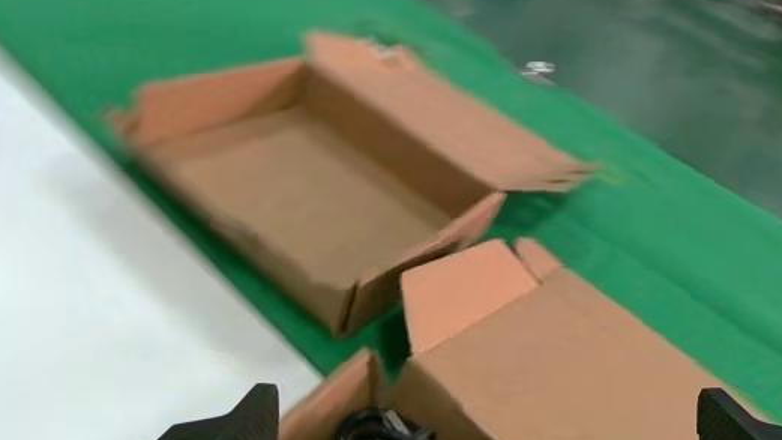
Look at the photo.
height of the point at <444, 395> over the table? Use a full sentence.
Measured up from the table, the point at <444, 395> is at 4.4 centimetres.
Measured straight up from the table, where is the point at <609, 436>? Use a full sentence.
Measured up from the table, the point at <609, 436> is at 2.9 centimetres.
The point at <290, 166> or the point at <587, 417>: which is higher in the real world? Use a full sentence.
Of the point at <290, 166> and the point at <587, 417>, the point at <587, 417> is higher.
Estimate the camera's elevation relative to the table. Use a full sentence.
The camera is 31.9 centimetres above the table.
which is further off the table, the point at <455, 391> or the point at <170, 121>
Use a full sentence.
Of the point at <455, 391> and the point at <170, 121>, the point at <455, 391> is higher.
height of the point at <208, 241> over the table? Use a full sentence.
Relative to the table, the height of the point at <208, 241> is 0.0 centimetres.
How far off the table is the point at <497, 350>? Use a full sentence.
Relative to the table, the height of the point at <497, 350> is 3.2 centimetres.
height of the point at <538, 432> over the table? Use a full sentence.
Relative to the table, the height of the point at <538, 432> is 3.9 centimetres.
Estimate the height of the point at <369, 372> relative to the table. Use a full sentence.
Relative to the table, the height of the point at <369, 372> is 4.0 centimetres.
